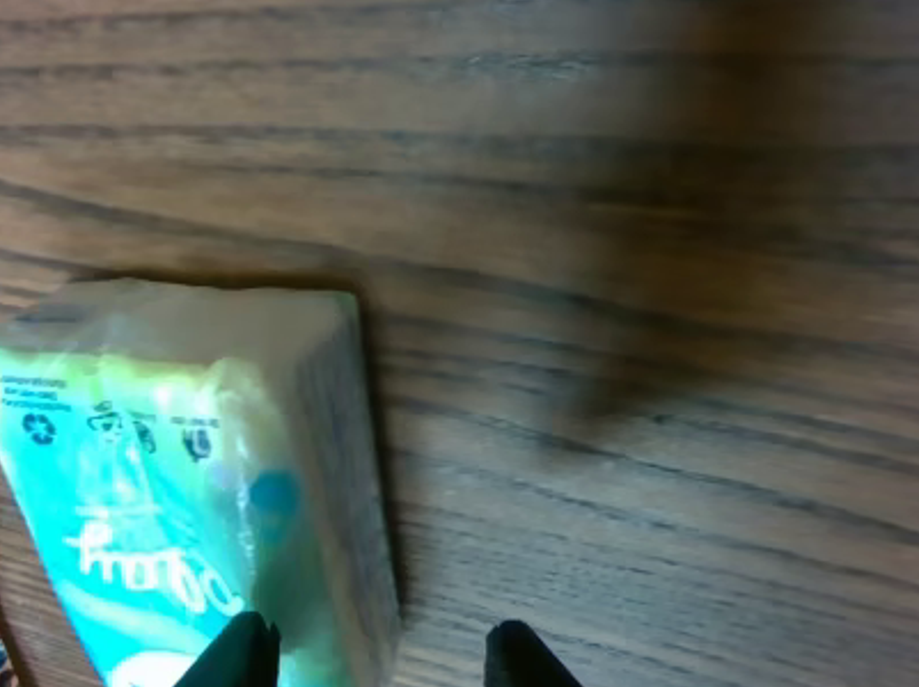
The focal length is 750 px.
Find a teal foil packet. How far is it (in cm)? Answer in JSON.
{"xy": [168, 397], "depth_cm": 8.9}
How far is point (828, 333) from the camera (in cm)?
8.8
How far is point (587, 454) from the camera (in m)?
0.107
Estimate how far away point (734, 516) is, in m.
0.104
